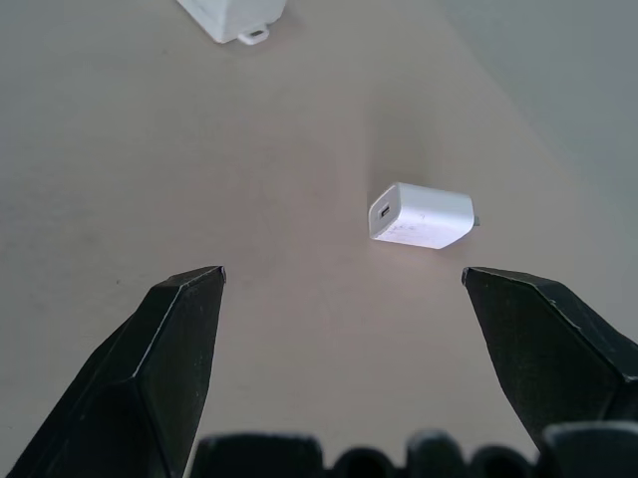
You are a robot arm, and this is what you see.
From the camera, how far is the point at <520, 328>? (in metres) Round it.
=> 0.08 metres
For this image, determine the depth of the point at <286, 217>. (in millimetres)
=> 223 millimetres
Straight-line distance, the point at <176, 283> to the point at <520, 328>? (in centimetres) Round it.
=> 7 centimetres
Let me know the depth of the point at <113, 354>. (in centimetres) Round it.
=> 6 centimetres
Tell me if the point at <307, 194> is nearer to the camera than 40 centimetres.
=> Yes
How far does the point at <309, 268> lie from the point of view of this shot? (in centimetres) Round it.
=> 22 centimetres
